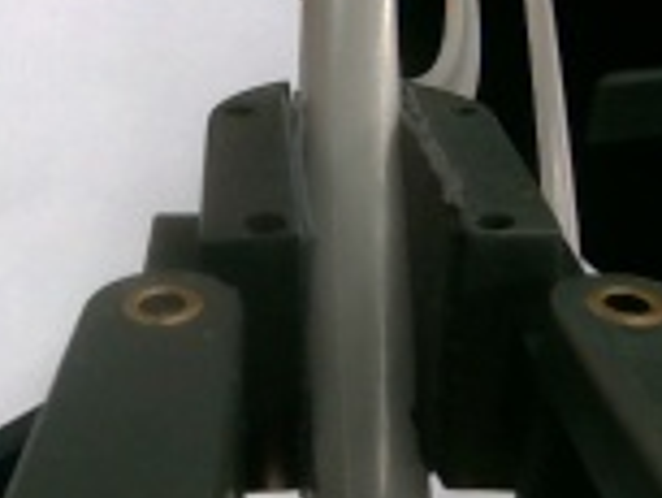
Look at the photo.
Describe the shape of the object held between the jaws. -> It is long, straight and narrow, like a rod or bar.
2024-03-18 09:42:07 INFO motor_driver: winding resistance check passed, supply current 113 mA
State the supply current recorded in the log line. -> 113 mA
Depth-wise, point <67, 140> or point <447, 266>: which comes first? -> Point <447, 266> sits closer.
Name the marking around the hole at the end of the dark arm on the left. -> a brass-coloured ring
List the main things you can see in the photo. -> dark gripper jaws, pale upright bar, pale curved strips
